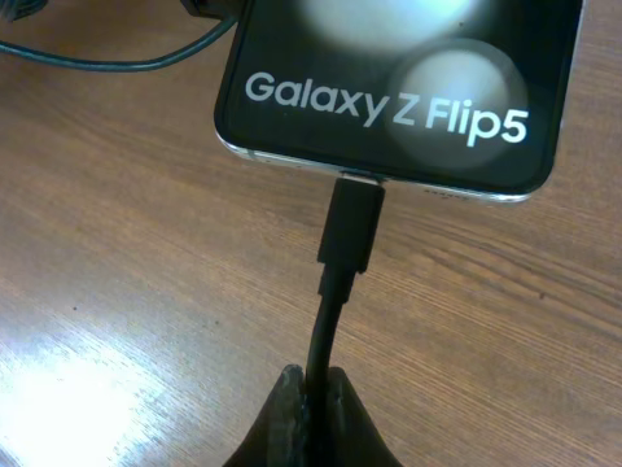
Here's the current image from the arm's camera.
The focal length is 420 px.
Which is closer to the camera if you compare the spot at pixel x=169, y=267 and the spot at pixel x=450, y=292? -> The spot at pixel x=450, y=292.
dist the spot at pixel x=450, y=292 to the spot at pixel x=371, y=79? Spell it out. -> Twenty-three centimetres.
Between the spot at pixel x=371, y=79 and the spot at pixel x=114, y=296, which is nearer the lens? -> The spot at pixel x=371, y=79.
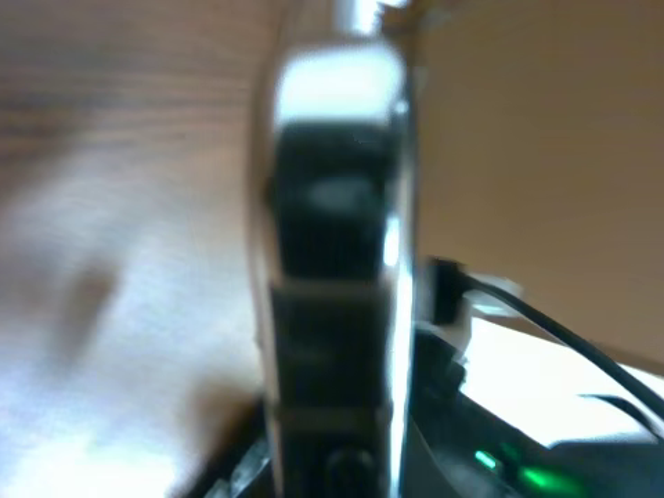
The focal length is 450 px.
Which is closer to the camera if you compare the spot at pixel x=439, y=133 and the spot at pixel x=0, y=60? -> The spot at pixel x=0, y=60.
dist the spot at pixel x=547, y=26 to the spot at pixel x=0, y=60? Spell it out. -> Seventy-four centimetres.
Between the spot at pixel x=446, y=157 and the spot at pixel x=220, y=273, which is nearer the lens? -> The spot at pixel x=220, y=273.
